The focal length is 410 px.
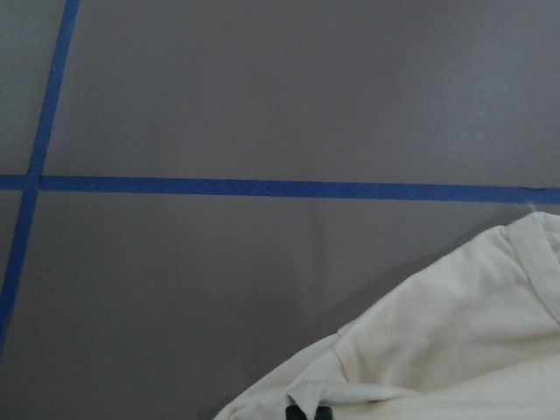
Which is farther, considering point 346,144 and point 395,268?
point 346,144

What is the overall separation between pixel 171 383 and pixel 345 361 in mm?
93

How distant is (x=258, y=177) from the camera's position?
0.248m

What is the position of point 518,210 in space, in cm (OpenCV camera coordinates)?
(13.6, -0.1, 23.3)

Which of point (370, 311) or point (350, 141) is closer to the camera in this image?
point (370, 311)

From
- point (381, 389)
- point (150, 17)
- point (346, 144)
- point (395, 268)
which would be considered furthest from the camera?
point (150, 17)

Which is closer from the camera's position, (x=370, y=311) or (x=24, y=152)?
(x=370, y=311)

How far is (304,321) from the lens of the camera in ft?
0.733

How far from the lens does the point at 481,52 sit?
0.262 metres

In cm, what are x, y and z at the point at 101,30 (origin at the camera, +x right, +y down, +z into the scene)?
(-12.6, -12.8, 28.5)

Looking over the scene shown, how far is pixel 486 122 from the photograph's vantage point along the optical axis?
24.9cm

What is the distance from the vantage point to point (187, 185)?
0.249m

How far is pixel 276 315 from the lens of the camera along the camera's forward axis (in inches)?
8.87

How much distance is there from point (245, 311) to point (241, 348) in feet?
0.065

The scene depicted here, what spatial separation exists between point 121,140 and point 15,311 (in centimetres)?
11.8

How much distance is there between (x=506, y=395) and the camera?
199 millimetres

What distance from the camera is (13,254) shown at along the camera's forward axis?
245 millimetres

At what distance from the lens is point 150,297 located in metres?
0.232

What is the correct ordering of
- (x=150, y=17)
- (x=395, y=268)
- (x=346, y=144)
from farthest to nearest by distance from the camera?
(x=150, y=17)
(x=346, y=144)
(x=395, y=268)

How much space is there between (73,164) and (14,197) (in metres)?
0.041

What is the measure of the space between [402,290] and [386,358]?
0.116ft

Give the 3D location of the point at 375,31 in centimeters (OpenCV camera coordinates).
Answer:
(6.4, -12.1, 27.1)

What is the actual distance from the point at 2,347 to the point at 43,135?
0.431 ft
